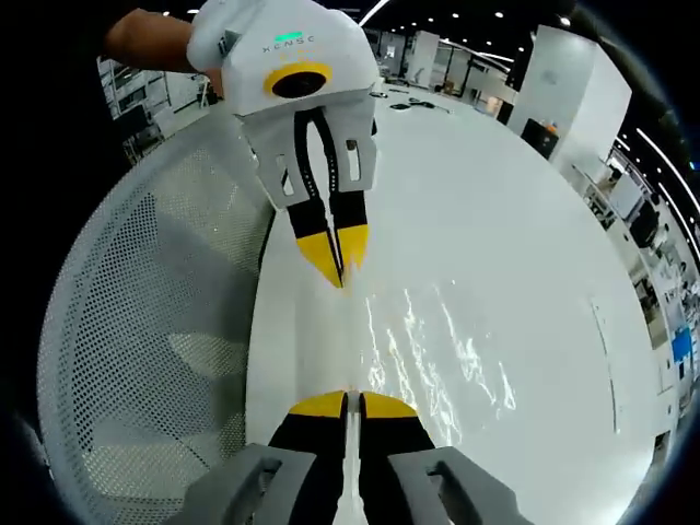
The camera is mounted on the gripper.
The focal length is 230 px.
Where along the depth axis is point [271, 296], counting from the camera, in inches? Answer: 8.9 inches
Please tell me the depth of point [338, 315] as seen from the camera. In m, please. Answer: 0.223 meters
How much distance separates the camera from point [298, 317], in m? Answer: 0.217 meters
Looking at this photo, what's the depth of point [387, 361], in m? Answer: 0.202 meters
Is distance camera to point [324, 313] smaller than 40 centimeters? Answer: yes
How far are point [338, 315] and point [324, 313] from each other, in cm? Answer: 1.4 centimeters
